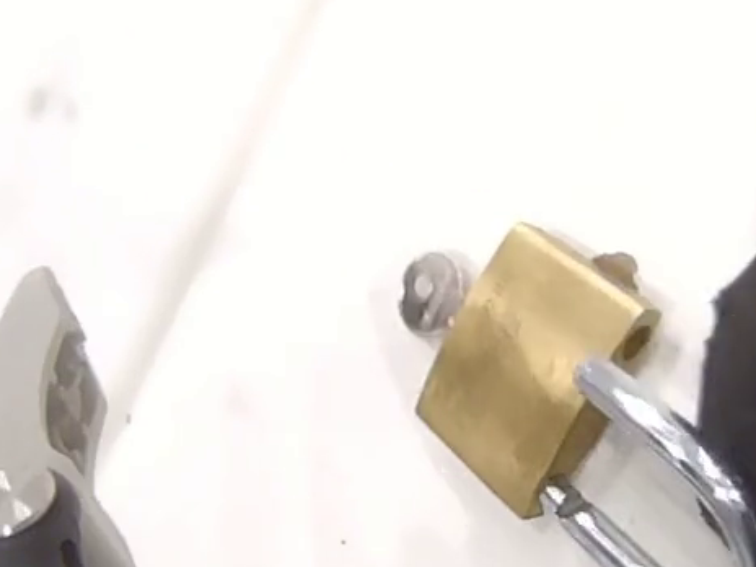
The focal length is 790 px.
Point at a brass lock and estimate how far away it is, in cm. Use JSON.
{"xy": [504, 398], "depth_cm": 14.7}
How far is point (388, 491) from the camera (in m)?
0.172
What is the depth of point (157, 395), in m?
0.224
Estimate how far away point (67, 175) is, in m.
0.268
